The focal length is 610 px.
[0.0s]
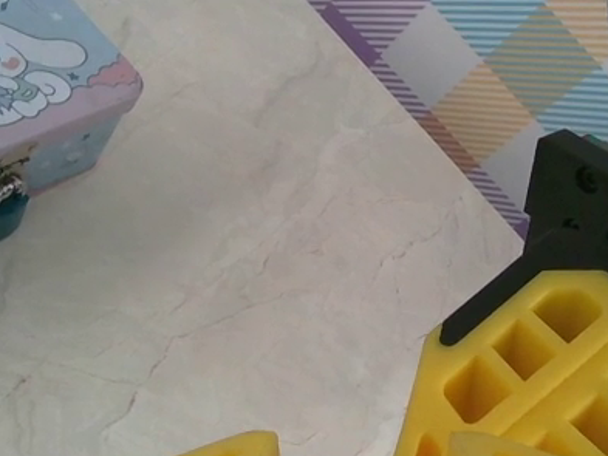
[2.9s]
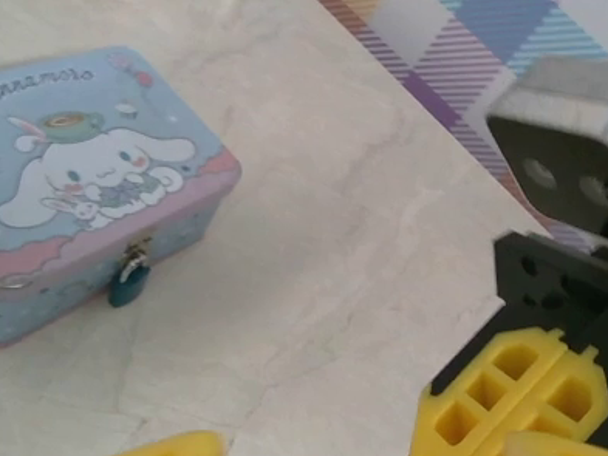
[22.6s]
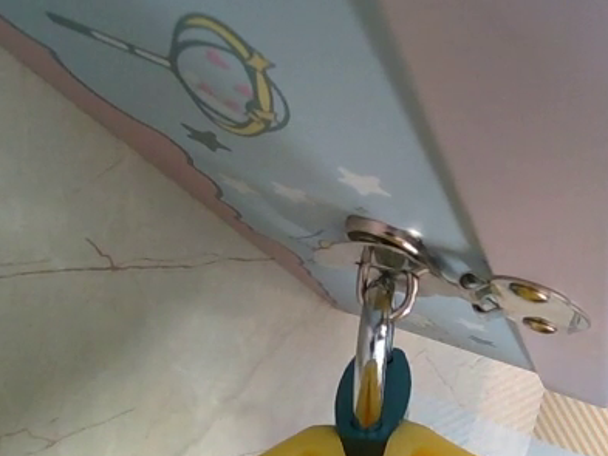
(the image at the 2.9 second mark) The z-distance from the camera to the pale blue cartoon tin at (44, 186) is 34.2 centimeters.
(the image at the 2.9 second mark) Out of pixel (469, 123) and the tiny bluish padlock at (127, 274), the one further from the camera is pixel (469, 123).
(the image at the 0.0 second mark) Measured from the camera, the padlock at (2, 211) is 32.0 centimeters away.
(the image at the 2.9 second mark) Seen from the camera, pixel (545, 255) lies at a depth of 18.1 centimeters.
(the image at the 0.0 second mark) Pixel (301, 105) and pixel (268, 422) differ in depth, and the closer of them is pixel (268, 422).
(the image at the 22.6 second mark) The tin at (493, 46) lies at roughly 4.0 centimeters from the camera.
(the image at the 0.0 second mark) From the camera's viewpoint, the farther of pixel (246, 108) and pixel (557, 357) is pixel (246, 108).
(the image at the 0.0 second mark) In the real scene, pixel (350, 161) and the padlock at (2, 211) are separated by 30.8 centimeters, point to point.
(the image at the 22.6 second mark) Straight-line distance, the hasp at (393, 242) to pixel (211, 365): 6.1 centimeters.
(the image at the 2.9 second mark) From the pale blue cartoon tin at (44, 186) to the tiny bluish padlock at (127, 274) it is 7.2 centimeters.
